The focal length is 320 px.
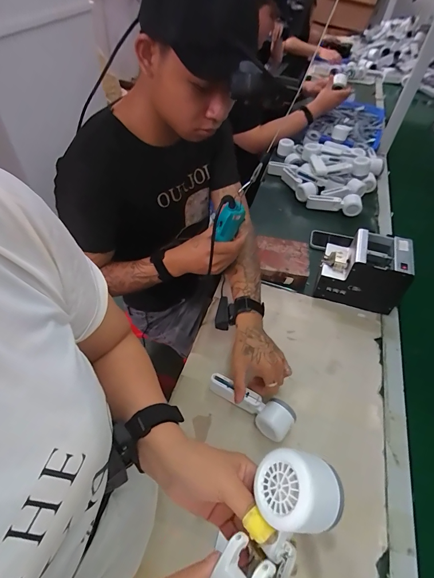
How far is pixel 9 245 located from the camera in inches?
8.49

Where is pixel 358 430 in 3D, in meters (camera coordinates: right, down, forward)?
(0.263, 0.263, 0.600)

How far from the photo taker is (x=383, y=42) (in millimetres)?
1658

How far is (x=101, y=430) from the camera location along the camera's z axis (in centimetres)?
26.1

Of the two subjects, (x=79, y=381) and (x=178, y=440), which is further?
(x=178, y=440)

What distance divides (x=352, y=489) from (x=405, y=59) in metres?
2.022

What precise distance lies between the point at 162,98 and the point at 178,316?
0.556 meters

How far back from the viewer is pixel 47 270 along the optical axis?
242mm

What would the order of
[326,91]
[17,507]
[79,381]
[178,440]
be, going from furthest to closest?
1. [326,91]
2. [178,440]
3. [79,381]
4. [17,507]

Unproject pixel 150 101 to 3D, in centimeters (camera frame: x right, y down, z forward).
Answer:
(-10.7, -30.5, 52.4)

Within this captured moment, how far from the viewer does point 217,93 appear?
468 millimetres

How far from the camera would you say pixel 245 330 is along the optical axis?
2.010ft

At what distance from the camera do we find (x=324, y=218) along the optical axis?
1009mm

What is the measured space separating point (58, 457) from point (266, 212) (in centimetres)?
94.8

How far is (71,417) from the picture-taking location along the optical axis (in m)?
0.239

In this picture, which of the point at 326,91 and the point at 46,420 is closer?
the point at 46,420

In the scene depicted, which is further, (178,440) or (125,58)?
(125,58)

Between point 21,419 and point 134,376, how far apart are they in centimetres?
17.3

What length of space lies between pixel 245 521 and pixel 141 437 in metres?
0.124

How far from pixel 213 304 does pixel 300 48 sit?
1602mm

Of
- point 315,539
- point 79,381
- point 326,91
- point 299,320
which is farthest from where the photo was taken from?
point 326,91

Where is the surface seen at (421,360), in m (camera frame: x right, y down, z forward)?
(0.447, 0.156, 0.707)

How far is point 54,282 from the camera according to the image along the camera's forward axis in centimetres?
24.9
